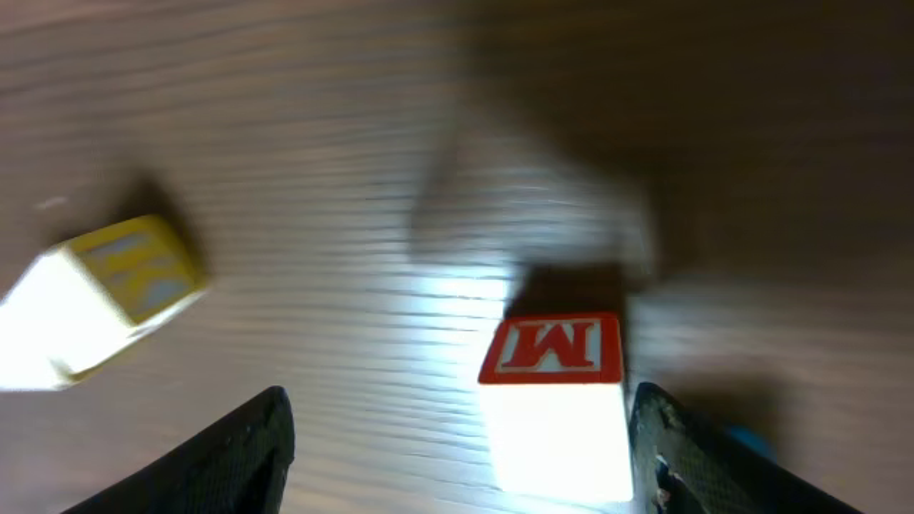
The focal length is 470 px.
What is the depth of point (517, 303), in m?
0.12
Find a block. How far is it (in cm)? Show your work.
Pixel: (550, 373)
Edges: (484, 415), (623, 405)
Size in pixels = √((623 − 484)² + (415 − 405)²) = 139 px
Physical size ≈ 3.0 cm
Depth = focal length × physical size ÷ size in pixels = 470 × 3.0 ÷ 139 = 10.1 cm
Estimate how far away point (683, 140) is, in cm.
9.9
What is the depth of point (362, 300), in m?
0.14
